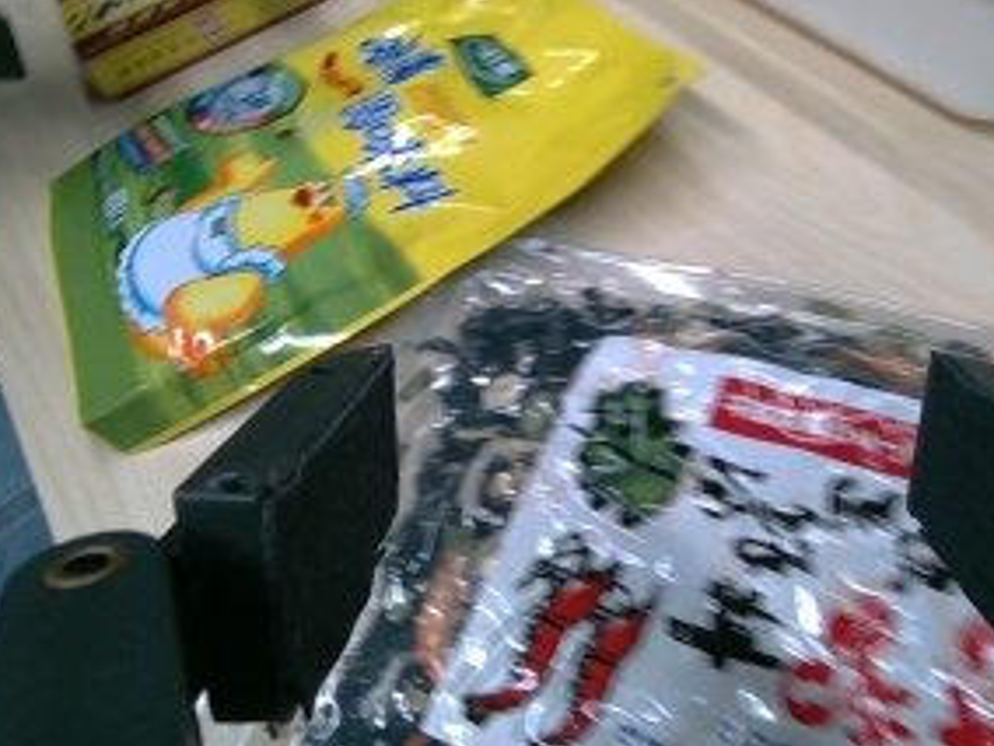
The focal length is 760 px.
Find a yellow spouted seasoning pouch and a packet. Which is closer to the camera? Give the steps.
Yellow spouted seasoning pouch: at (264, 218), depth ≈ 22.7 cm
Packet: at (666, 590), depth ≈ 15.5 cm
Compare the depths: 15.5 < 22.7
Answer: packet
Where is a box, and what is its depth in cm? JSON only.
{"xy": [162, 12], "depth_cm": 30.3}
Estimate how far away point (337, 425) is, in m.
0.078
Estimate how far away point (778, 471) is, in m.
0.165
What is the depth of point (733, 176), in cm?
23.5
